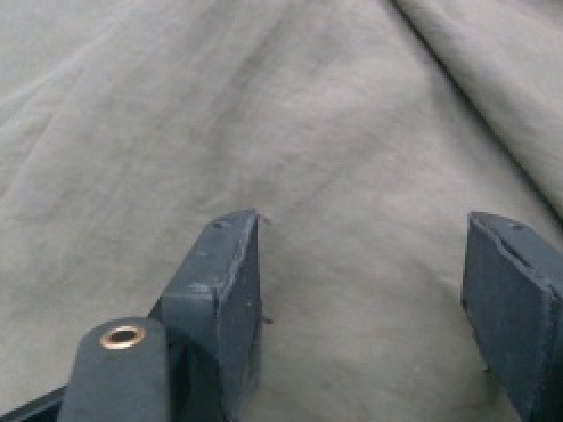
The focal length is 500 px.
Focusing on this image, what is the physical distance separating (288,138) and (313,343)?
6.4cm

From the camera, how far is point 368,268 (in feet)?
0.37

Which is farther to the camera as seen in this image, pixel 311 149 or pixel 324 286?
pixel 311 149

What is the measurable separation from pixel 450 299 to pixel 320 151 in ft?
0.18

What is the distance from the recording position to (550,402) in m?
0.07

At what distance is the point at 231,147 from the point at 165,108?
0.082ft

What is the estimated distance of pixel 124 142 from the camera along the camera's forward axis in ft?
0.49

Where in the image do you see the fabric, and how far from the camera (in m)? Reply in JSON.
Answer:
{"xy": [352, 90], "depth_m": 0.156}

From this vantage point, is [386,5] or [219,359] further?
[386,5]

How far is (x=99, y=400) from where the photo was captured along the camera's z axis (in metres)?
0.06

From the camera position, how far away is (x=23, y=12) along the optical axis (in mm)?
216

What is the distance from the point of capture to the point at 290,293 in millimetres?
116

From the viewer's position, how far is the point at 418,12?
167mm

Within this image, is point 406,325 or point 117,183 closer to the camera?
point 406,325

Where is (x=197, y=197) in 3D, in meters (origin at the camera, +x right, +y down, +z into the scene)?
(-0.023, -0.004, 0.140)

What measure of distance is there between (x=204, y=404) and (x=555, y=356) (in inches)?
2.00

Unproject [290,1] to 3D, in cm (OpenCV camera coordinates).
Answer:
(0.4, -7.5, 17.7)

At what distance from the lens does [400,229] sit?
0.12m
